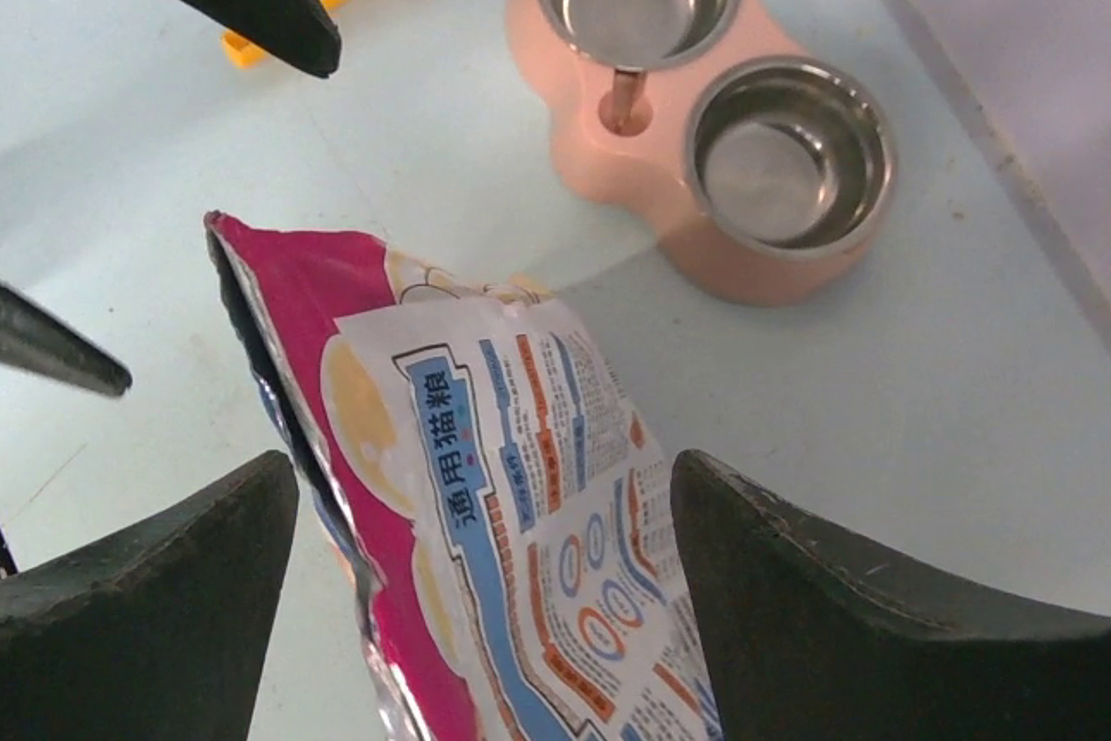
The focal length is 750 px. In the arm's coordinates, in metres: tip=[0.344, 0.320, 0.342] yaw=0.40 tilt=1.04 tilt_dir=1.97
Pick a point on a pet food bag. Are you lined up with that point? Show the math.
Pet food bag: pixel (479, 457)
Going straight down, the gripper lands at: (483, 475)
Offset right in the image ≈ -0.001 m
Offset up in the image ≈ 0.006 m
Image right, in the arm's axes = (cos(yaw), sin(yaw)) = (cos(0.40), sin(0.40)) = (0.921, 0.389)
Image up, in the arm's axes = (-sin(yaw), cos(yaw)) = (-0.389, 0.921)
Move = offset right × image right + offset up × image up = -0.001 × (0.921, 0.389) + 0.006 × (-0.389, 0.921) = (-0.003, 0.005) m
New position = tip + move = (0.344, 0.320) + (-0.003, 0.005) = (0.341, 0.325) m
Distance to move = √((-0.003)² + 0.005²) = 0.006 m
Lined up (within 0.02 m)? 0.006 < 0.02, so yes
